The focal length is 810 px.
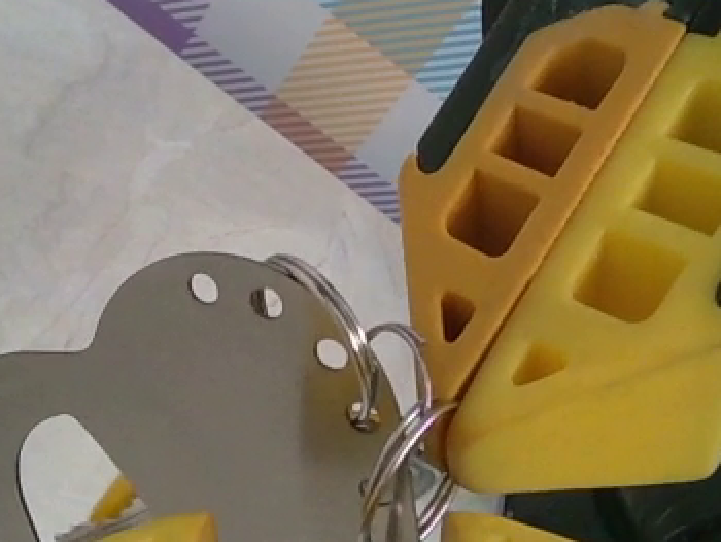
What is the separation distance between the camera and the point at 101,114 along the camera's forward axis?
50.9cm

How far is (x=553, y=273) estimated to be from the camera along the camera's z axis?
0.10 m

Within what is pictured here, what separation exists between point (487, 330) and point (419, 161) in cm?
2.7

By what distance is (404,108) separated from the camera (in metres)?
0.69

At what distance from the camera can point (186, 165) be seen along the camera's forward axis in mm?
529

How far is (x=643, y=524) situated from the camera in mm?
386

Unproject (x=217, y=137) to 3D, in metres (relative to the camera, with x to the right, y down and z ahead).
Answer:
(-0.103, -0.096, 0.575)

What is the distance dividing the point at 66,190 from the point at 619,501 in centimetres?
33.2

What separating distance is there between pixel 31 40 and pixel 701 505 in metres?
0.47

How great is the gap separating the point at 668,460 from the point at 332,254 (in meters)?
0.47

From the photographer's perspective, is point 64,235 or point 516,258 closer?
point 516,258

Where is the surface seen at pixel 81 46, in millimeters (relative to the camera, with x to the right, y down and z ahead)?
(-194, -156, 548)

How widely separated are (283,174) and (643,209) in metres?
0.51

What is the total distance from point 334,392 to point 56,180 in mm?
377

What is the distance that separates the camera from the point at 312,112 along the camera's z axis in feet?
2.32

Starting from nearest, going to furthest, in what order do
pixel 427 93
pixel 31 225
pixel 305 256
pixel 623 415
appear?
pixel 623 415 → pixel 31 225 → pixel 305 256 → pixel 427 93

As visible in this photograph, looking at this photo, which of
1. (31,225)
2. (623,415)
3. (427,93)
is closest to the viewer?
(623,415)

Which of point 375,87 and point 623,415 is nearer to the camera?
point 623,415

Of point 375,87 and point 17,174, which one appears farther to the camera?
point 375,87

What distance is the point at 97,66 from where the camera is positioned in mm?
543

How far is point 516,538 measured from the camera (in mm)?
84

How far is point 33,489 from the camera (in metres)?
0.32

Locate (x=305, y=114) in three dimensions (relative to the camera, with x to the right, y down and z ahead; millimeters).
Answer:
(-48, -138, 709)
